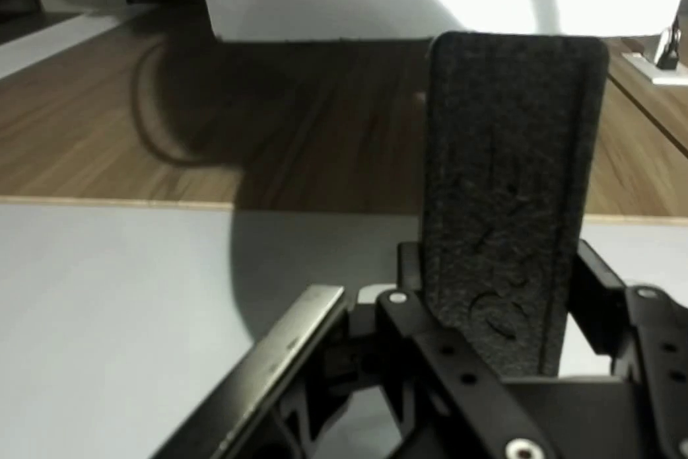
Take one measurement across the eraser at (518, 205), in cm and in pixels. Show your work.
Physical size ≈ 4.9 cm
Edges: (423, 201), (583, 209)
Apparent size = sqrt((583 - 423)^2 + (209 - 201)^2) = 160 px
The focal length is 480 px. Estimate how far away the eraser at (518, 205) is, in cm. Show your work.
Distance = focal length * physical size / apparent size = 480 * 4.9 / 160 = 14.7 cm
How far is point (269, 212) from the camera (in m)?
0.420
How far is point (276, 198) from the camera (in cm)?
43.9
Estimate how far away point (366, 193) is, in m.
0.450
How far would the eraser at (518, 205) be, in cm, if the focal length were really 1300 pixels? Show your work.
Distance = focal length * physical size / apparent size = 1300 * 4.9 / 160 = 39.8 cm
